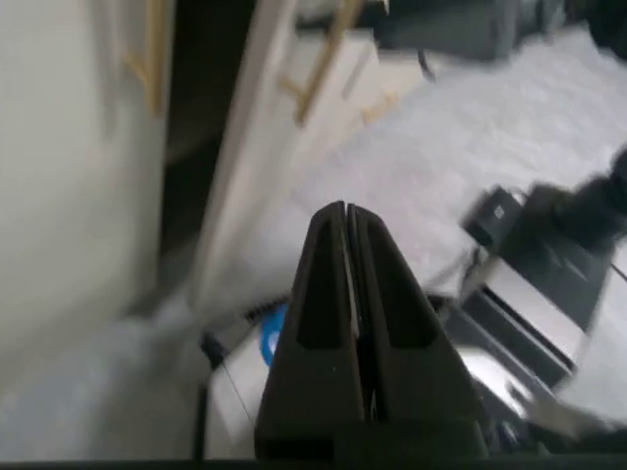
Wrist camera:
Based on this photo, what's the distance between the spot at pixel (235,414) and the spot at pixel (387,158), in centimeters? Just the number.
85.8
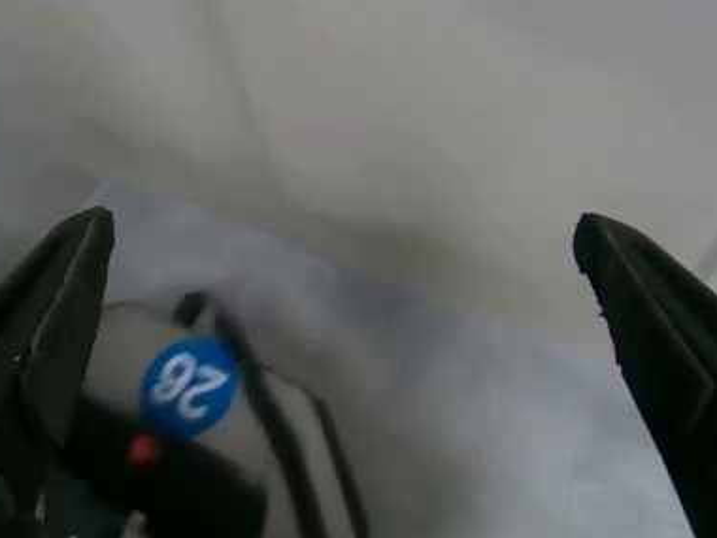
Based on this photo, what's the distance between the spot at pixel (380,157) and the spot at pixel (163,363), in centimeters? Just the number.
30.5
